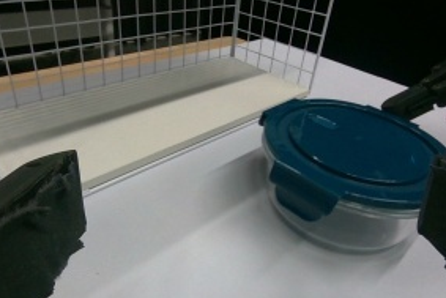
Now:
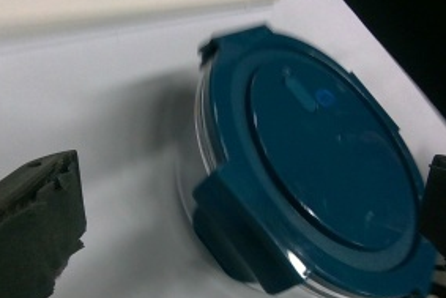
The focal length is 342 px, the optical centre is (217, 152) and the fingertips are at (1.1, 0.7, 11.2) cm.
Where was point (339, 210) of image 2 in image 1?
[370, 168]
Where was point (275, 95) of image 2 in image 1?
[307, 127]
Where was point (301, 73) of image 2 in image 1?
[322, 113]
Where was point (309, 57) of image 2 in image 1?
[327, 105]
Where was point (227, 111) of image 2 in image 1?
[279, 141]
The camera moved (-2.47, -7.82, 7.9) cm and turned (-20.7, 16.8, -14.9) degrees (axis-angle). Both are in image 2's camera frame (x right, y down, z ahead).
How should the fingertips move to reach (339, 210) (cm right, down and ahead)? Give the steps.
In image 1: (370, 168)
Lens distortion: small
Without the rotation = (370, 168) rotated by (20.7, -16.8, 14.9) degrees = (271, 70)
Parallax in y = 70 - 210 = -140 px
Pixels from centre = 70 - 152 = -82 px
Depth = (focal length · move down - pixels from centre · move ahead) / parallax = (342 · (-7.82) - (-82) · 7.9) / (-140) = (-2674.44 - (-647.8)) / (-140) = -2026.64 / (-140) = 14.5 cm
Right of the camera = (x - centre x) · depth / focal length = (339 - 217) · 14.5 / 342 = 5.2 cm
Down from the camera = (y - centre y) · depth / focal length = (210 - 152) · 14.5 / 342 = 2.5 cm
From the fingertips = (right, down, depth) - fingertips = (5.2, 2.5, 14.5) - (1.1, 0.7, 11.2) = (4.1, 1.8, 3.3) cm
Between the fingers? no
